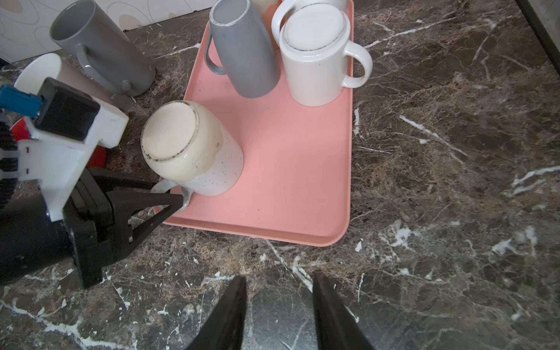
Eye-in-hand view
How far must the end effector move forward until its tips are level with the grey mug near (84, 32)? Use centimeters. 27.0 centimeters.
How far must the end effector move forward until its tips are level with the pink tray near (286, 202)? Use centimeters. 14.7 centimeters.
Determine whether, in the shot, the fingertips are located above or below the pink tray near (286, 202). Below.
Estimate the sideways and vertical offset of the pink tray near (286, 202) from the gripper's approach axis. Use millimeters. Right by 12 millimeters / down by 56 millimeters.
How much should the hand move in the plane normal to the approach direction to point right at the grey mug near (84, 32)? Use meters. Left by 0.270 meters / up by 0.130 meters.
